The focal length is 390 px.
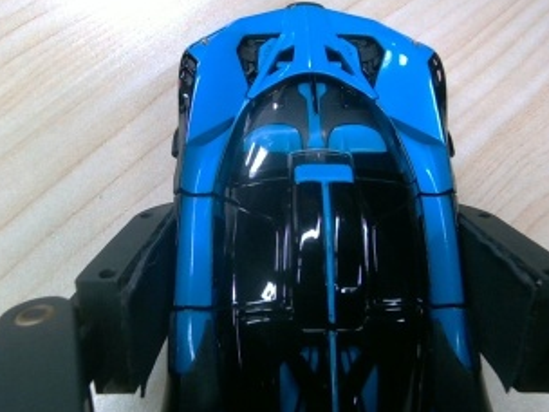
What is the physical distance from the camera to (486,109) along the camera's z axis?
12.2cm

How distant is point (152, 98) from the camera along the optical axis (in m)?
0.122

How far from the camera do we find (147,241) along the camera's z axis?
0.075 m

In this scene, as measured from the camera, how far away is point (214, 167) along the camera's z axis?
0.084m

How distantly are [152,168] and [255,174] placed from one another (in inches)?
1.83

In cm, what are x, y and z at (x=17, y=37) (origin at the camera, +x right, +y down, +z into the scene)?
(-8.5, -5.6, 12.8)

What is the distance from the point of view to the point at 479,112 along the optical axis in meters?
0.122

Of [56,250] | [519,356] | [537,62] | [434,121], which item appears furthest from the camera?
[537,62]

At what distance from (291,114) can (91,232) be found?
0.065 meters

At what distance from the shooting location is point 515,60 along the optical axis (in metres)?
0.128

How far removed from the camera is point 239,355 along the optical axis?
0.240 feet

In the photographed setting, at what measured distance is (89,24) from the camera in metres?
0.130

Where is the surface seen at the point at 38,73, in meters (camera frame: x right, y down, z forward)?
(-0.076, -0.043, 0.124)

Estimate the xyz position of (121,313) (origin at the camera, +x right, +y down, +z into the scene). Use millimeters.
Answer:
(-25, 17, 63)

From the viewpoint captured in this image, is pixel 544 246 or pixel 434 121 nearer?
pixel 434 121

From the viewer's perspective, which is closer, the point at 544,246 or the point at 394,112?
the point at 394,112

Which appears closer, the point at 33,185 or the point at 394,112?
the point at 394,112

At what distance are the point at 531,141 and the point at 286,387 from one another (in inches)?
4.10

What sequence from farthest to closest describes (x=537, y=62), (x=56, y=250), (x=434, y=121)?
(x=537, y=62) → (x=56, y=250) → (x=434, y=121)

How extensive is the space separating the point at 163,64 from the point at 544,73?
0.406 ft

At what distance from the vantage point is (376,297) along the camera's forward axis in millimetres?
73

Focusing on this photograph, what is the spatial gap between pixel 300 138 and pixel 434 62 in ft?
0.123
